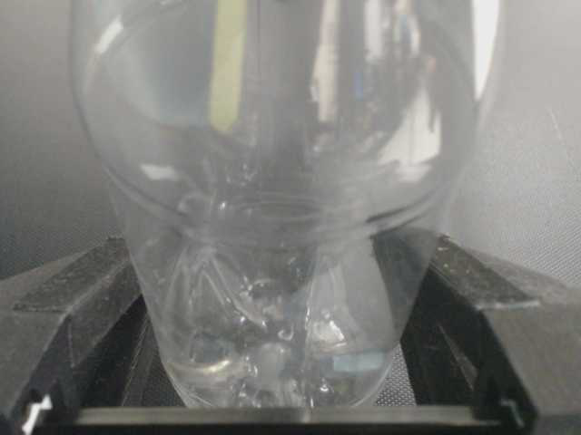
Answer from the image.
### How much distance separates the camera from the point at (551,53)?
20.0 cm

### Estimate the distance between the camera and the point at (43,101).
18.2 cm

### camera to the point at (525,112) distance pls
18.5 cm

